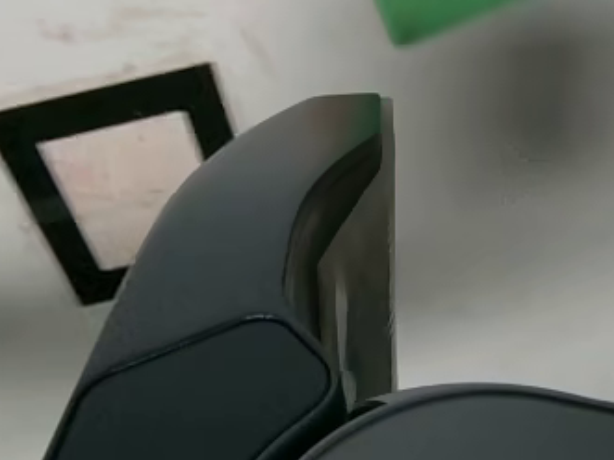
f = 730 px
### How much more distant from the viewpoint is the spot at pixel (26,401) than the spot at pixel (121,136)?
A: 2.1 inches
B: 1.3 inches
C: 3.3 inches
C

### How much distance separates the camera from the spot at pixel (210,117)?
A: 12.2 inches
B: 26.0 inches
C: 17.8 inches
A

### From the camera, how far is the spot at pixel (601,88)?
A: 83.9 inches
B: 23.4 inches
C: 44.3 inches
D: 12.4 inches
D

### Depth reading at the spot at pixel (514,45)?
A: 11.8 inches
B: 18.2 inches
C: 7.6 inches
A

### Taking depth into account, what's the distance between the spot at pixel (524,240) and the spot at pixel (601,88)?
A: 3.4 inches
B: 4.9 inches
A

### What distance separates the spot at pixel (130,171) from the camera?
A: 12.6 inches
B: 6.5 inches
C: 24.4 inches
A

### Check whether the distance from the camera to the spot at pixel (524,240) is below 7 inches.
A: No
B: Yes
A

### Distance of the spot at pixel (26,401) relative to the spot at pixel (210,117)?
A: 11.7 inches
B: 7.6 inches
B

